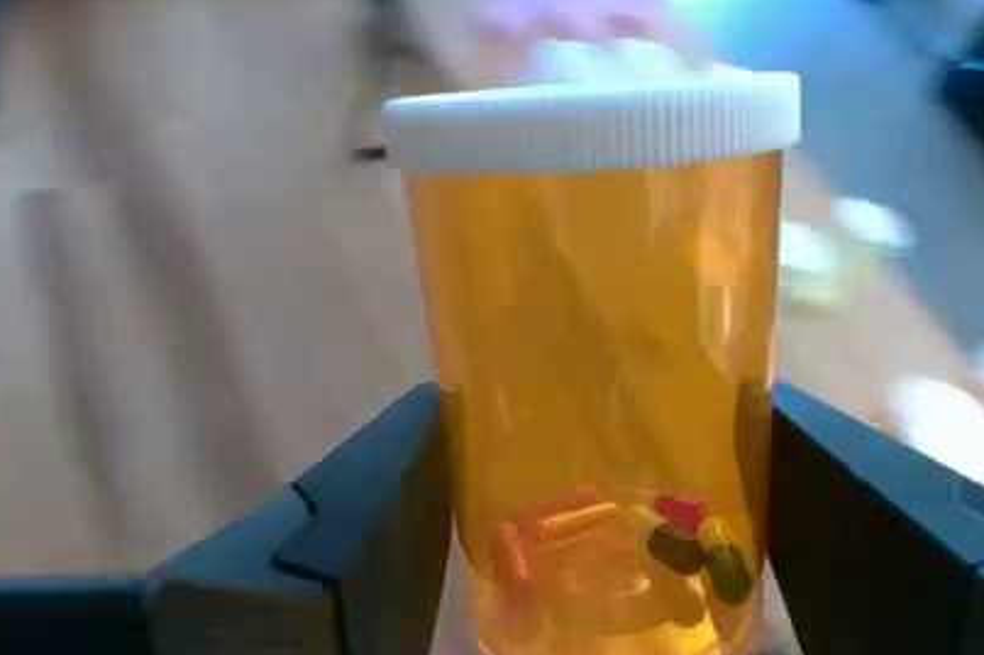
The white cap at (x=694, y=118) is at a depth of 7cm.
